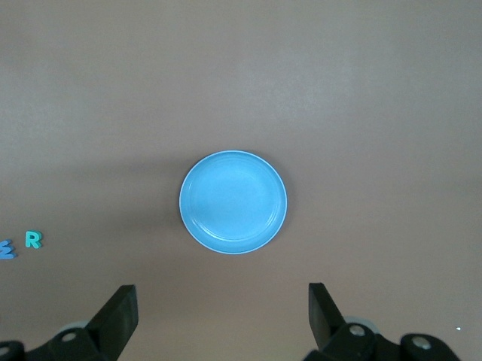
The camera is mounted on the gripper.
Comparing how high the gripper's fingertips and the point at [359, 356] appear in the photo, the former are higher.
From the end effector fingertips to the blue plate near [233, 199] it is 0.389 meters.
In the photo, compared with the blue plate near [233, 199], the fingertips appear lower.
